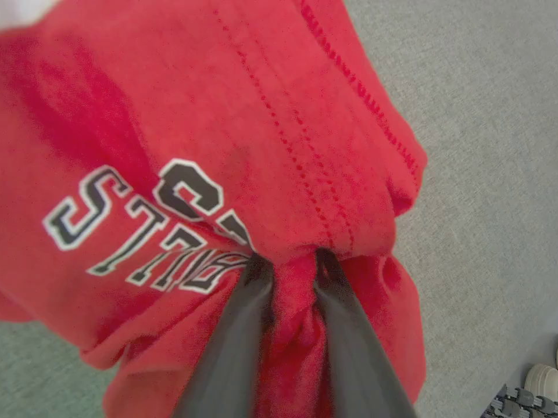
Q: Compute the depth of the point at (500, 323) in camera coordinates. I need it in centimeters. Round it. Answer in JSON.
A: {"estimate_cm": 18}
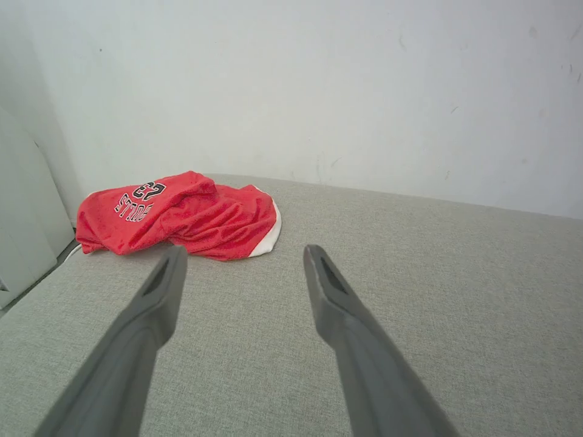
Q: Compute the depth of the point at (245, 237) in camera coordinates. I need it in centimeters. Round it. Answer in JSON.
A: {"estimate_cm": 34}
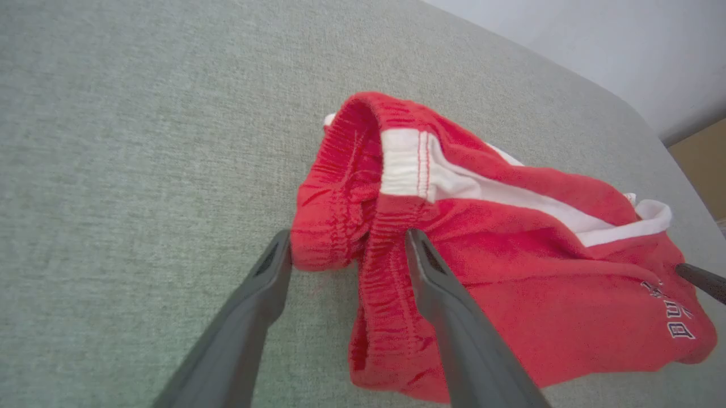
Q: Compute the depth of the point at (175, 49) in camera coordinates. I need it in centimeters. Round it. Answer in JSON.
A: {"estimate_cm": 14}
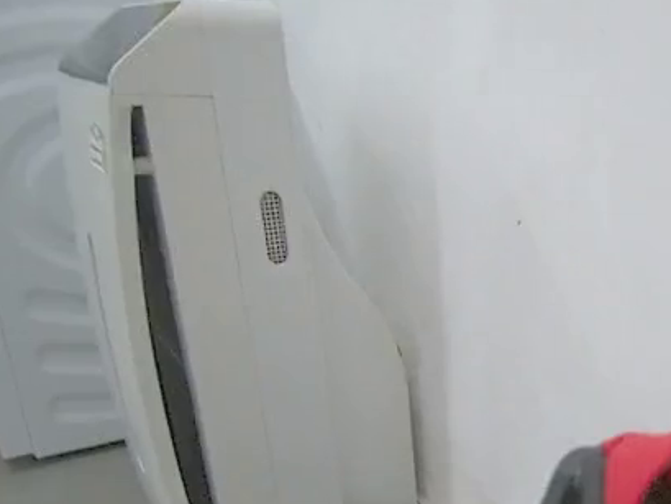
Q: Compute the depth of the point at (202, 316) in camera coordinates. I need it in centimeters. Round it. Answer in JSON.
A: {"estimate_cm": 92}
